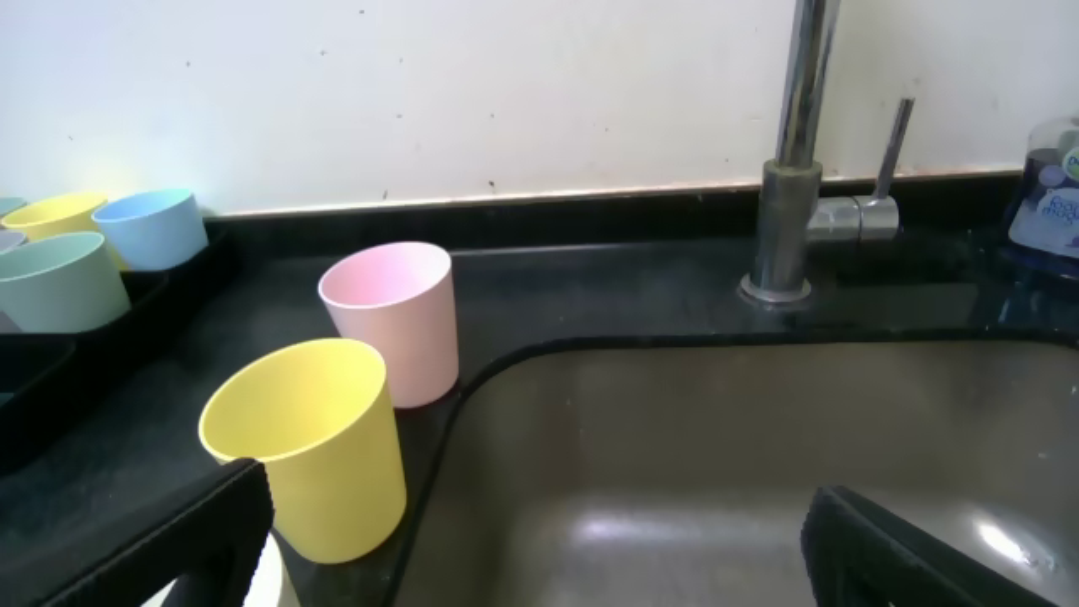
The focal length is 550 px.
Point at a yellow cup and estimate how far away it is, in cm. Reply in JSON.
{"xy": [297, 413], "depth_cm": 26.2}
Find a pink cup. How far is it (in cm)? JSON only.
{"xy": [388, 285], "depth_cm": 33.9}
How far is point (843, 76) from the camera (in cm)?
42.3
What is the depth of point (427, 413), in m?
0.31
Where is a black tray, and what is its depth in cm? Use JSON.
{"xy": [61, 368], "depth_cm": 33.3}
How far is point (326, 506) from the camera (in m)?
0.21
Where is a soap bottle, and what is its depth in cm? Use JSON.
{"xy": [1039, 226], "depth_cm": 37.3}
